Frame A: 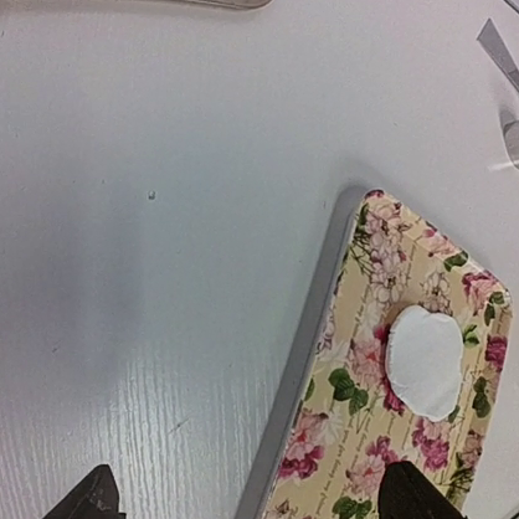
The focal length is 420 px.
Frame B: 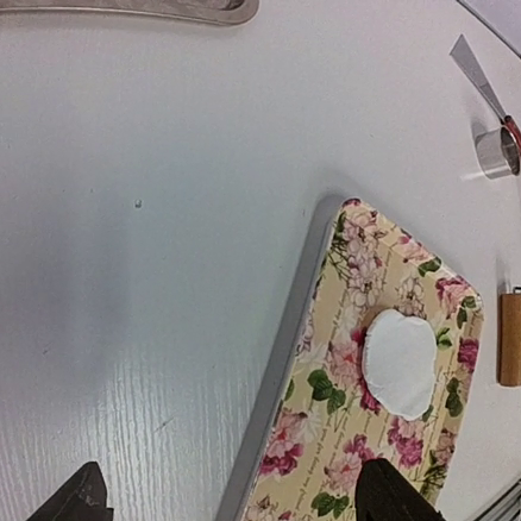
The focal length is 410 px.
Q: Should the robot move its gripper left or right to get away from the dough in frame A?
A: left
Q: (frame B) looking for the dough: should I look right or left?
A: right
